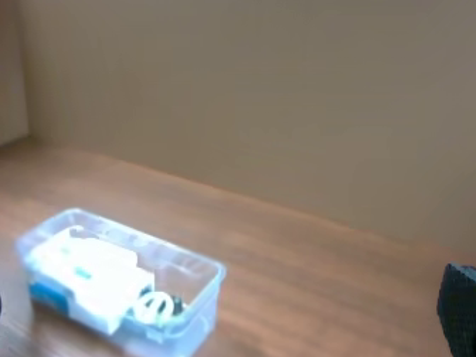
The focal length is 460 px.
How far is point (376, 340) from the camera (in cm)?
66.5
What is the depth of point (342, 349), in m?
0.65
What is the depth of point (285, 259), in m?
0.84
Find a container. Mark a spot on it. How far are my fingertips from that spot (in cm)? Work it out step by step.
Where the fingertips would meet: at (230, 283), depth ~ 9.5 cm
Container: at (183, 274), depth ~ 70.8 cm
Ahead = object depth - fingertip depth = 70.8 - 9.5 = 61.3 cm
Right of the fingertips ~ -7.3 cm
Down from the fingertips ~ 21.1 cm
Total distance = sqrt(ahead**2 + right**2 + down**2) = sqrt(61.3**2 + (-7.3)**2 + 21.1**2) = 65.2 cm
